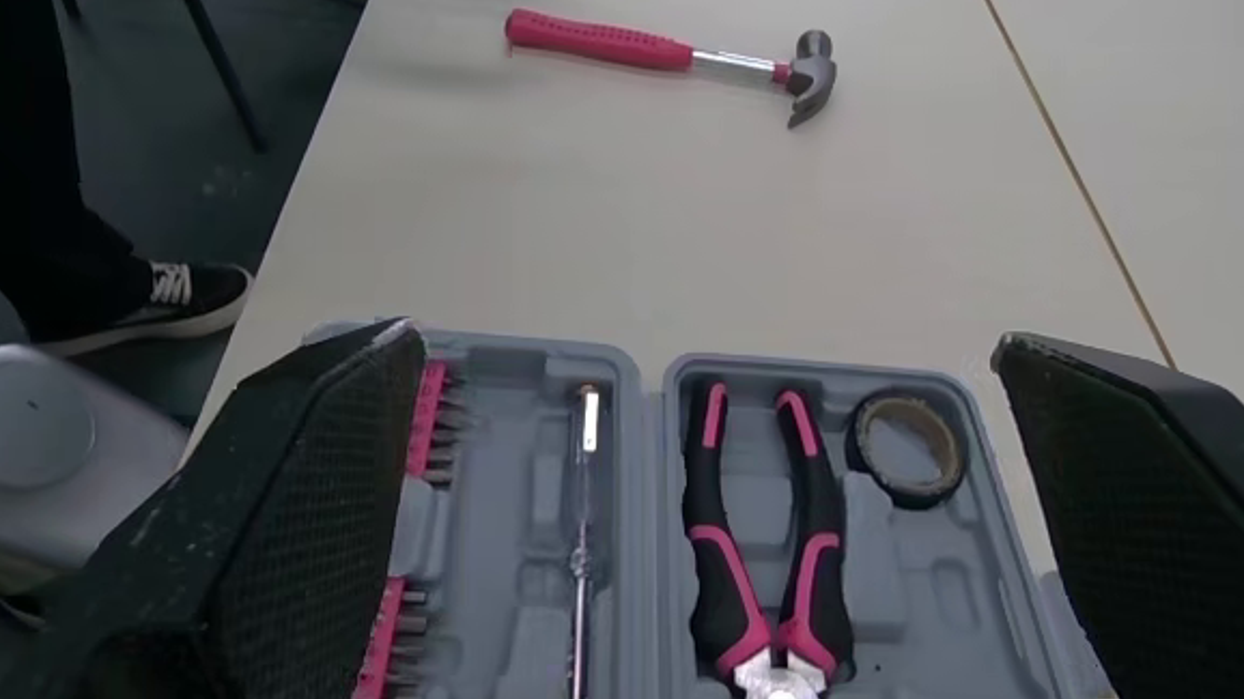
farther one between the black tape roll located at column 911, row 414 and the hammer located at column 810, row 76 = the hammer
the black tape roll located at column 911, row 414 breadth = 4.3 cm
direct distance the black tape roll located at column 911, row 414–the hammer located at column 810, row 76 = 21.2 cm
